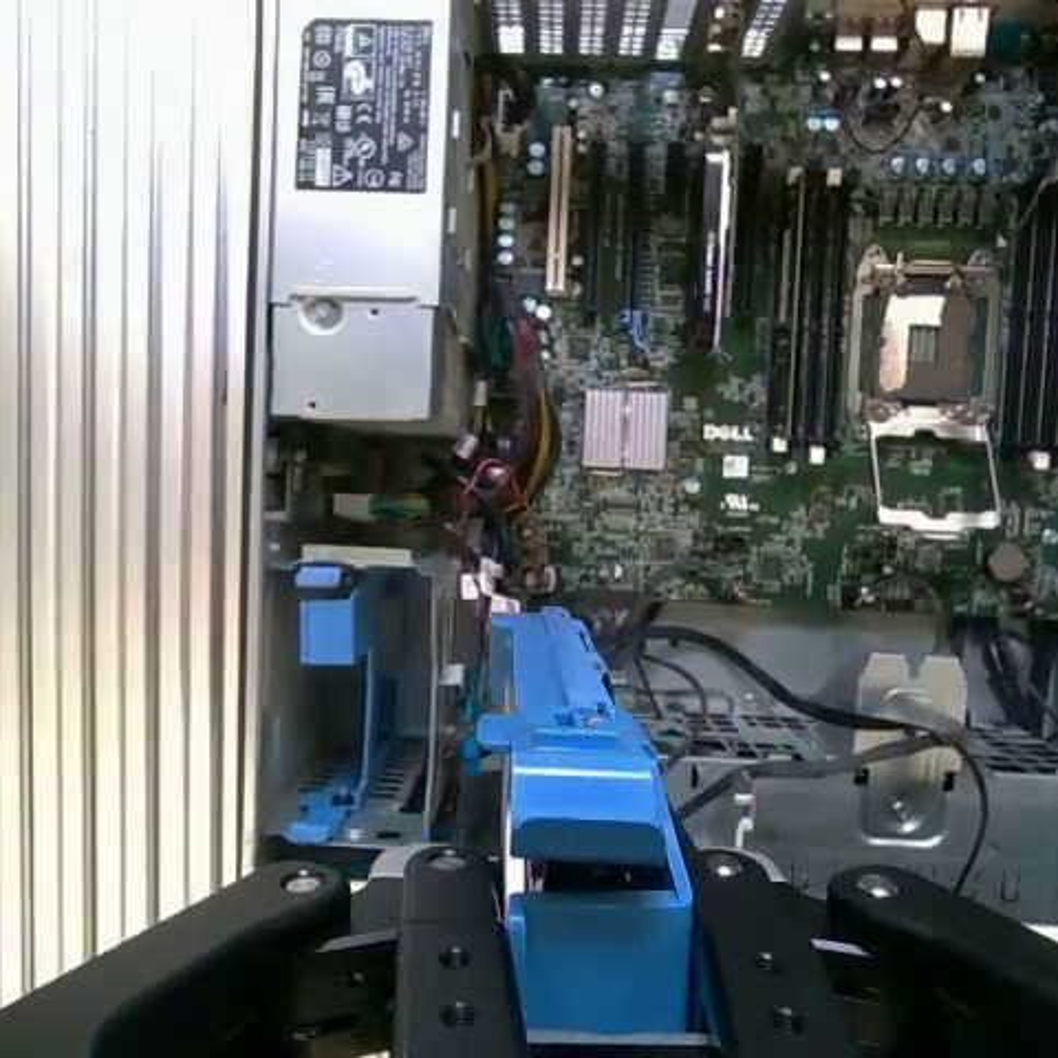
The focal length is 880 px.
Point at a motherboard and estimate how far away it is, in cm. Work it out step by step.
Pixel: (807, 276)
Endpoints: (792, 605), (807, 49)
Apparent span = √((807 − 792)² + (605 − 49)²) = 556 px
Physical span ≈ 29.9 cm
Depth = focal length × physical span / apparent span = 880 × 29.9 / 556 = 47.3 cm
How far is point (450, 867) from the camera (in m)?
0.110
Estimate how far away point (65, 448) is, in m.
0.530
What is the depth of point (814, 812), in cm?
40.0
